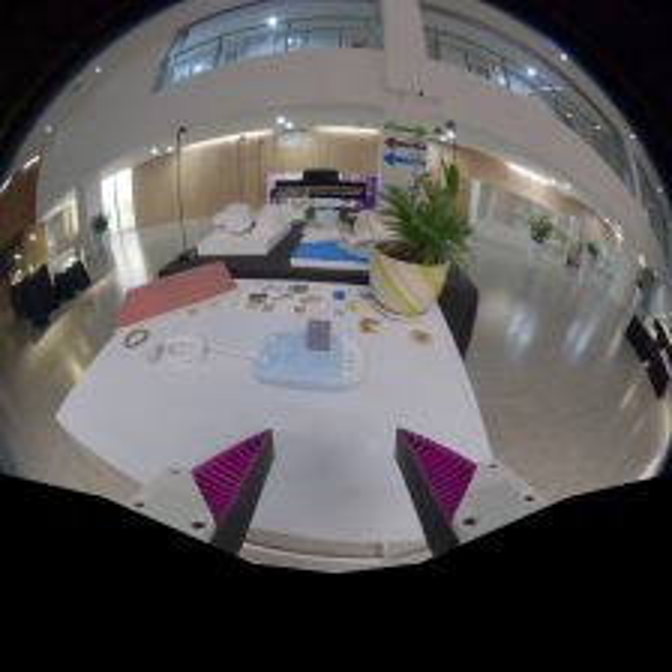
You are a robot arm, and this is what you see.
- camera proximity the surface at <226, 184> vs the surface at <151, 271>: The surface at <151, 271>.
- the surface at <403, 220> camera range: 48cm.
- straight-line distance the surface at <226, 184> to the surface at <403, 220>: 589cm.
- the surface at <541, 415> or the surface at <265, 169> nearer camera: The surface at <541, 415>.
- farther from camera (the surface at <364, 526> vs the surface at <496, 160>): The surface at <496, 160>.
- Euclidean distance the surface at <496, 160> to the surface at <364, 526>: 663cm.
